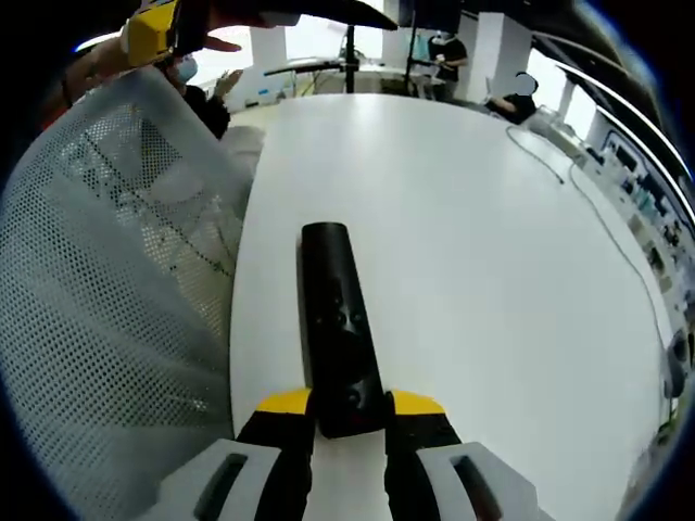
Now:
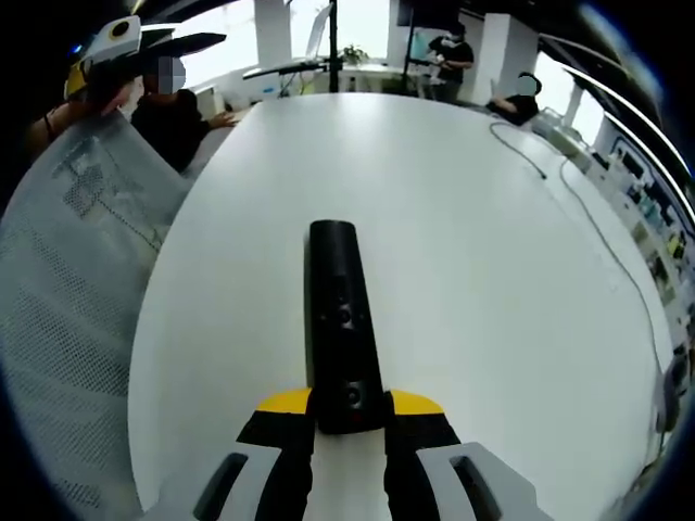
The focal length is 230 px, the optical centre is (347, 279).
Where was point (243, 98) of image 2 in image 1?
[240, 100]
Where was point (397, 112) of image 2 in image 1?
[429, 116]
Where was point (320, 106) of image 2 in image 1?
[355, 106]
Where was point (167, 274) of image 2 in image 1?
[263, 275]
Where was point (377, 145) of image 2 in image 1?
[434, 151]
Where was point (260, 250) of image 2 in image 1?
[382, 247]
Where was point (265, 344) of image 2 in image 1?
[425, 339]
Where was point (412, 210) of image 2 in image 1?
[489, 214]
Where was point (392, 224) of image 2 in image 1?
[482, 226]
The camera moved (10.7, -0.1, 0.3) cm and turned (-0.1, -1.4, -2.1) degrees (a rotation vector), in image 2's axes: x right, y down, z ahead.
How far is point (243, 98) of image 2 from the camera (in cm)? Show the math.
Same point in image 1: (240, 100)
Lens distortion: too large to triangulate
Depth by eye ≈ 263.4 cm
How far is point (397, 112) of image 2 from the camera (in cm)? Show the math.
Same point in image 1: (429, 116)
Lens distortion: too large to triangulate
Depth by eye ≈ 41.9 cm
